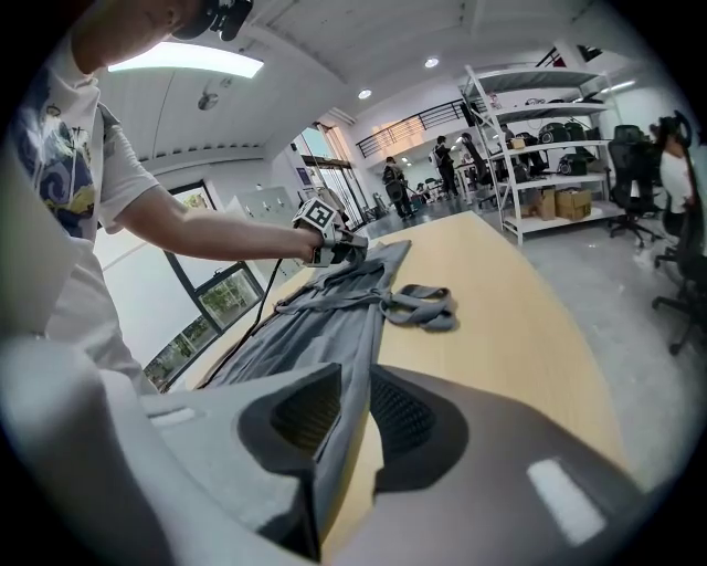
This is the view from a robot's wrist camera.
In terms of distance to the camera, between the hem at (x=322, y=297) and the point at (x=484, y=308) the larger belongs to the hem at (x=322, y=297).
In this image, the depth of the point at (x=381, y=129) is roughly five thousand two hundred sixty millimetres.
Relative to the camera, the point at (x=419, y=230) sits at a depth of seven hundred three millimetres.
In the real scene, the point at (x=301, y=310) and the hem at (x=322, y=297) are separated by seventy-seven millimetres, point to point.
The distance from the camera to the point at (x=301, y=310) is four hundred forty-two millimetres.
The point at (x=203, y=295) lies at a distance from the point at (x=381, y=129) of about seven thousand eight hundred ninety-two millimetres.
